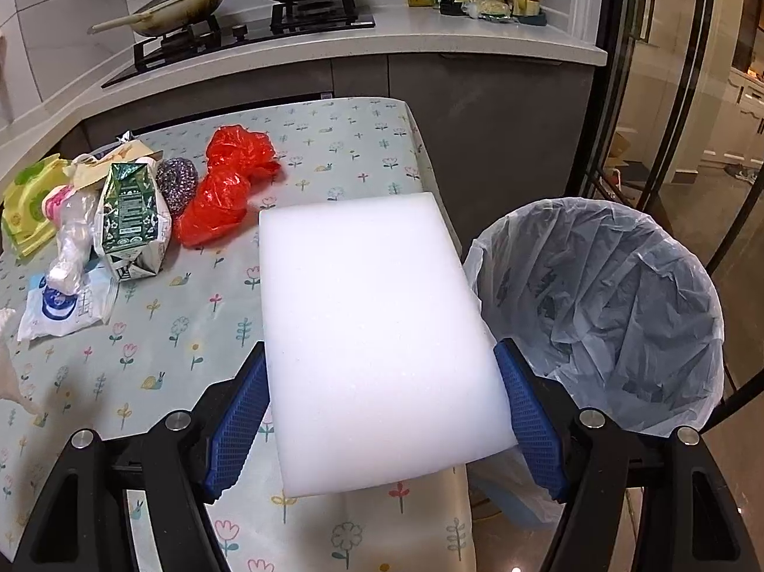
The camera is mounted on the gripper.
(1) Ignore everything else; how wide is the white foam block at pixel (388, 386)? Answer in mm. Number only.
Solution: 68
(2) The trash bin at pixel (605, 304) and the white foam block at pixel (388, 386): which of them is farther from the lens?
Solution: trash bin
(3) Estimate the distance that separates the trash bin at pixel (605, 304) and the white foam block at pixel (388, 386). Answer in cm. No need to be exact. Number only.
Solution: 38
